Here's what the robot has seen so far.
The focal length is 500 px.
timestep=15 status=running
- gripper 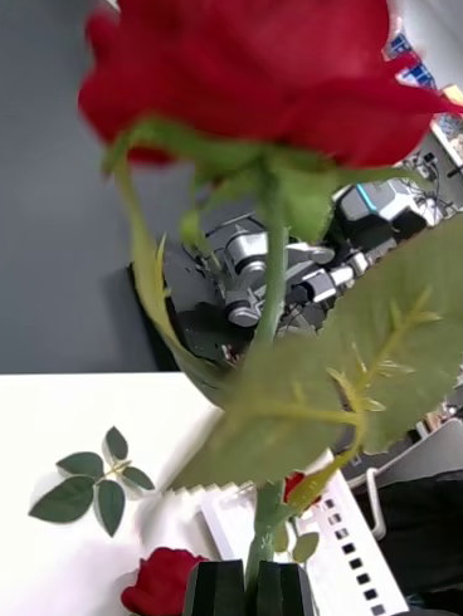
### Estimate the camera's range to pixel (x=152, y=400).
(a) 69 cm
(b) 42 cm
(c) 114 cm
a

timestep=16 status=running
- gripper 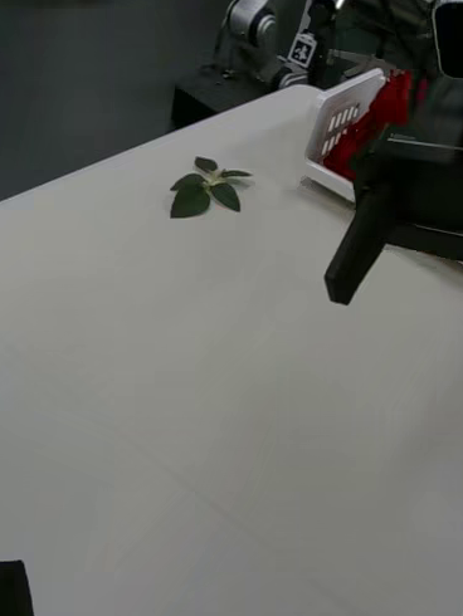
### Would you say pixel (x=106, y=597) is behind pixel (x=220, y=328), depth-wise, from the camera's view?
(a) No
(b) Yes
a

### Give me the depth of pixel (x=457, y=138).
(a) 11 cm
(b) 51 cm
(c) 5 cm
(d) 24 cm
d

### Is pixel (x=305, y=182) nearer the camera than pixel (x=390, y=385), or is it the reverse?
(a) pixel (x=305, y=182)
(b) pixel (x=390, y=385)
b

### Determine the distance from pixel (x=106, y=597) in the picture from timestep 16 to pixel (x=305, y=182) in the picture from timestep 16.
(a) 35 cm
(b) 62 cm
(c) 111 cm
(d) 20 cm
b

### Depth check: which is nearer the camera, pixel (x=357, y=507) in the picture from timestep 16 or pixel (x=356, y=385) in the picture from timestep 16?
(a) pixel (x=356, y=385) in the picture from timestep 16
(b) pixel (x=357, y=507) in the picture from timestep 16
b

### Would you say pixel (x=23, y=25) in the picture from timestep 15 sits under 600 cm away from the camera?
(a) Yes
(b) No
a

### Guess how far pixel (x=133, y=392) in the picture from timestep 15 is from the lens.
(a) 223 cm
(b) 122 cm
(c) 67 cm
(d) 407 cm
c

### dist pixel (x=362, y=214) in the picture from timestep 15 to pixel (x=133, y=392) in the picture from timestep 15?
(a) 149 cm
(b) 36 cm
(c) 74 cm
a

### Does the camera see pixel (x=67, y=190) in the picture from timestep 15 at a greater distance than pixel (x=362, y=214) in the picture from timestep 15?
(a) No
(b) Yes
b

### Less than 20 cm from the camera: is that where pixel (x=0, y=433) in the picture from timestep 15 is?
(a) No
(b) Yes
a

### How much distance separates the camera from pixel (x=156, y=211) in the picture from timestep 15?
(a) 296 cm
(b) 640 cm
a

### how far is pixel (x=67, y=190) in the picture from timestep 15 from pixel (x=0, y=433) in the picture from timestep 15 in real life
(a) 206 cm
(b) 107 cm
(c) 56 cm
a

